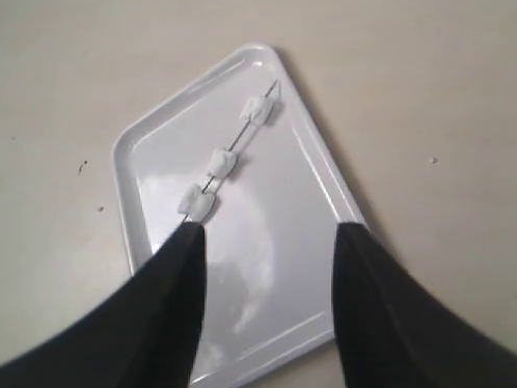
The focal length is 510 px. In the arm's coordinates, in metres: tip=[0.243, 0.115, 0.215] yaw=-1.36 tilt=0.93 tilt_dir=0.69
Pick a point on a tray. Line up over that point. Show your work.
Tray: at (286, 198)
Where the gripper would land: (470, 323)
Gap right in the image ≈ -0.123 m
Gap up in the image ≈ 0.092 m
Image right, in the arm's axes = (cos(yaw), sin(yaw)) = (cos(-1.36), sin(-1.36)) = (0.209, -0.978)
Image up, in the arm's axes = (-sin(yaw), cos(yaw)) = (0.978, 0.209)
Move = gap right * image right + gap up * image up = -0.123 * (0.209, -0.978) + 0.092 * (0.978, 0.209) = (0.064, 0.140) m
Target = tip + move = (0.243, 0.115) + (0.064, 0.140) = (0.307, 0.255) m
Length of the move = sqrt(0.064^2 + 0.140^2) = 0.154 m
Lined up before moving (within 0.02 m)? 0.154 >= 0.02, so no
